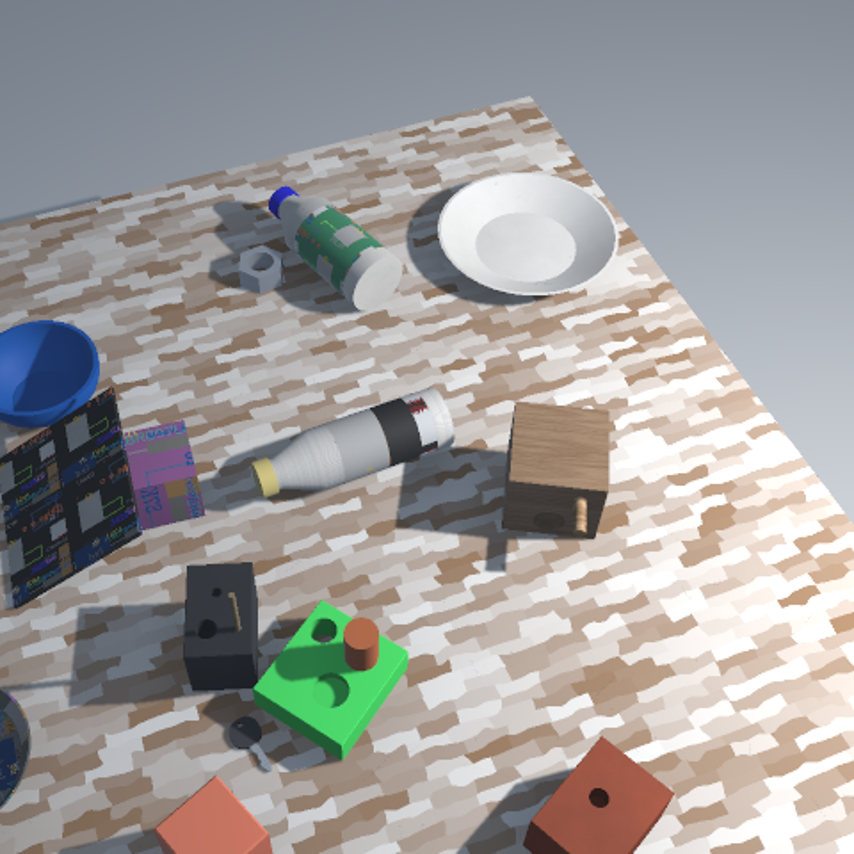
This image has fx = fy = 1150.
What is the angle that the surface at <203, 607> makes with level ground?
About 0°.
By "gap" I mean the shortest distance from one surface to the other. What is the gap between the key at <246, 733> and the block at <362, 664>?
About 10 mm.
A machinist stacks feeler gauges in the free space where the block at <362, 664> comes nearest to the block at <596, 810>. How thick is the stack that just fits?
About 130 mm.
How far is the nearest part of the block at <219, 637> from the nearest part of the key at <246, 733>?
About 22 mm.
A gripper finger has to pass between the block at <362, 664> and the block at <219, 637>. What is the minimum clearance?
About 6 mm.
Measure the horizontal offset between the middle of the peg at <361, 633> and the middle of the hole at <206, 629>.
About 107 mm.
